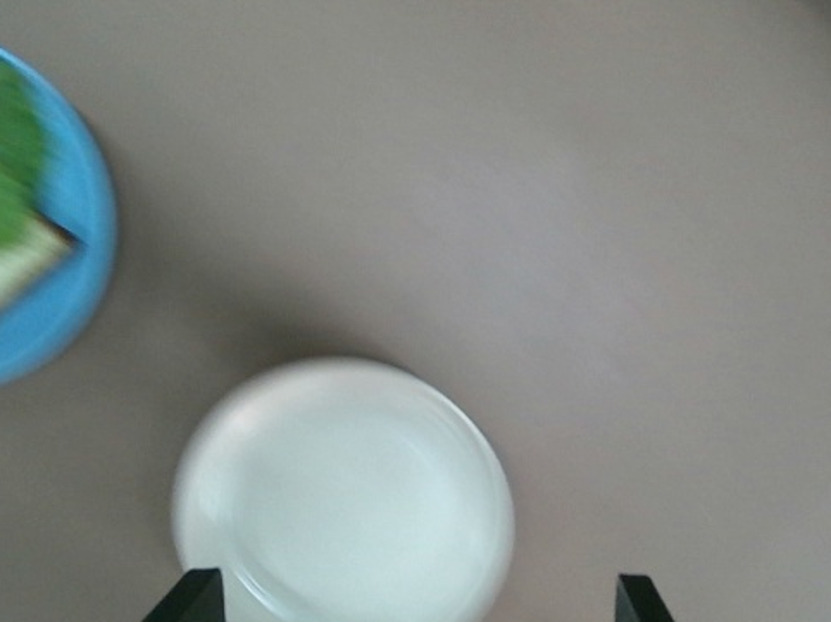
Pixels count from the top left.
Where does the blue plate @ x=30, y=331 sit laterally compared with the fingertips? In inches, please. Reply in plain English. The arm's lateral step to align the jaws with the blue plate @ x=30, y=331 is 9.8 in to the left.
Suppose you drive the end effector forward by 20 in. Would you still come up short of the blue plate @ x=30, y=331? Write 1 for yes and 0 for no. 0
